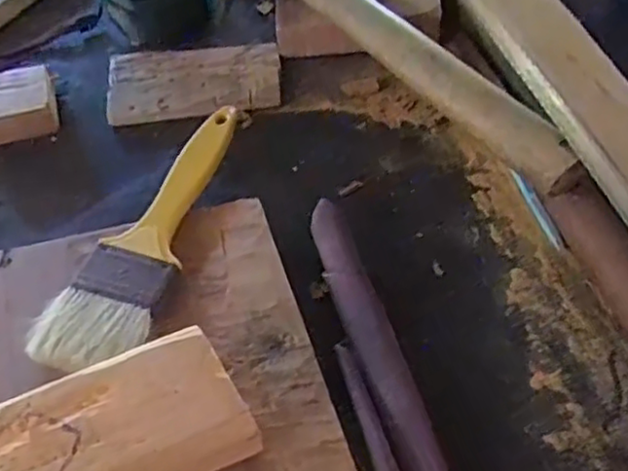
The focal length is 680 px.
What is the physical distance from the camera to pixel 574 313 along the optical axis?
13.65 inches

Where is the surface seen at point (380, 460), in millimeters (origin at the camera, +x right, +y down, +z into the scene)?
(28, 96, 286)

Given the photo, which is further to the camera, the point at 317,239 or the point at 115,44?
the point at 115,44

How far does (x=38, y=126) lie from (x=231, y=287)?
0.181m

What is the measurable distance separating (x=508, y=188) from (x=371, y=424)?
0.173 m

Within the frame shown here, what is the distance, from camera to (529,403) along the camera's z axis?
1.051ft

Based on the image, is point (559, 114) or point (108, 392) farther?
point (559, 114)

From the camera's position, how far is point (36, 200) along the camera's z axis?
412mm

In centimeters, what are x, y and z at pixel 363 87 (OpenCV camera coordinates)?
(3.3, -9.8, 44.4)

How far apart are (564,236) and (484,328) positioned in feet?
0.225

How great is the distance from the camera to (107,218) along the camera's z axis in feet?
1.305

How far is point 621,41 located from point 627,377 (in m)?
0.274

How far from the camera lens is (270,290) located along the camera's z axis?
1.091ft

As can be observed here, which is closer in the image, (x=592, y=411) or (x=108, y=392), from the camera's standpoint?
(x=108, y=392)

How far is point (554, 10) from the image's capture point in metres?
0.408

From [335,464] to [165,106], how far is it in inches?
9.89

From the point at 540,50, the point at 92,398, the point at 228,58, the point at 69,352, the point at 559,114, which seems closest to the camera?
the point at 92,398

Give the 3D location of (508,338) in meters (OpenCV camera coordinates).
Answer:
(0.098, 0.052, 0.339)

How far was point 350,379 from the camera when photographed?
0.309 m

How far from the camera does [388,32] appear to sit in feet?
1.318

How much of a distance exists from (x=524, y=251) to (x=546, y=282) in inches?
0.86

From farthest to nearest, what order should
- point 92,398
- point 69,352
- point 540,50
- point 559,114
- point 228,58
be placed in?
point 228,58 > point 540,50 > point 559,114 > point 69,352 > point 92,398

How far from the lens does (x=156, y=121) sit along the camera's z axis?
42.7 centimetres
